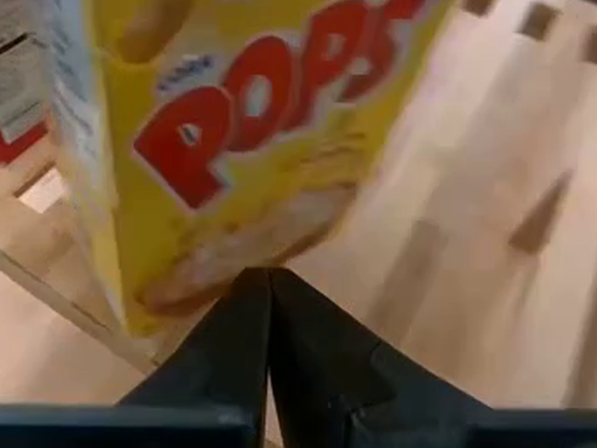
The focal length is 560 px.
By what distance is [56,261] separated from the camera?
157 mm

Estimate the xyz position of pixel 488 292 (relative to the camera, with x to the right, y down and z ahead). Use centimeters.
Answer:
(5.8, 2.1, 18.4)

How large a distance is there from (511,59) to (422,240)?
0.11 metres

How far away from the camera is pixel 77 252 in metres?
0.16

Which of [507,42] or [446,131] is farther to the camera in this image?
[507,42]

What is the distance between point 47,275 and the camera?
154 mm

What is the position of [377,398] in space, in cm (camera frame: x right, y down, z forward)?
(0.8, 1.8, 6.2)

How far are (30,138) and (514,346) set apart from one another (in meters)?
0.16

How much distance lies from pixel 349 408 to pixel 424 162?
0.16 m

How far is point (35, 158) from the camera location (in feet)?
0.57

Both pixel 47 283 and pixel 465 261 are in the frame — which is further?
pixel 465 261

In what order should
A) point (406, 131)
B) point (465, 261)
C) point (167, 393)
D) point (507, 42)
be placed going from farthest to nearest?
point (507, 42)
point (406, 131)
point (465, 261)
point (167, 393)

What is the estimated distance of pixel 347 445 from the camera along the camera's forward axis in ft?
0.20

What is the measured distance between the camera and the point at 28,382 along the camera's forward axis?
29.5 centimetres

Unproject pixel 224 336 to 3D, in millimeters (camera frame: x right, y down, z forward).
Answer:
(-10, 15, 74)

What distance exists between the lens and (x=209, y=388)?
0.06 metres

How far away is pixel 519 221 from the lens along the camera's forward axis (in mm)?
202

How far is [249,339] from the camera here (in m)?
0.07

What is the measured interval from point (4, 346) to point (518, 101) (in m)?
0.29

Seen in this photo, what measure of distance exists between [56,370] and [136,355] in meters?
0.18

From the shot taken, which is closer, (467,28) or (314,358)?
(314,358)

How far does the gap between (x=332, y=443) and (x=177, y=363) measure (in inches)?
0.80

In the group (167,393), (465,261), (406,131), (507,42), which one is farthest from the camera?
(507,42)
